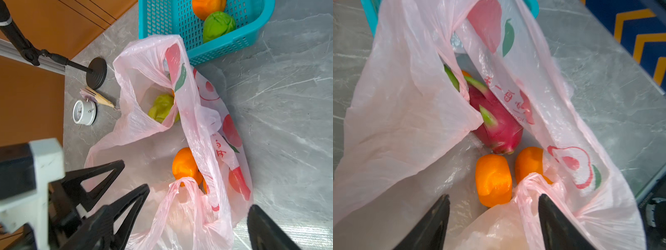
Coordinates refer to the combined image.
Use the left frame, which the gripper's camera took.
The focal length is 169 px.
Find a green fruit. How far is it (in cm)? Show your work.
Pixel: (218, 25)
Edge pixels: (203, 30), (232, 17)
Size in pixels = √((232 − 203)² + (30 − 17)²) = 32 px
Actual size ≈ 5.9 cm
Depth = focal length × actual size / size in pixels = 169 × 5.9 / 32 = 31.2 cm
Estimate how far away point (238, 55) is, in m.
0.360
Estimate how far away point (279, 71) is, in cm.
31.3
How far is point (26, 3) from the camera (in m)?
0.555
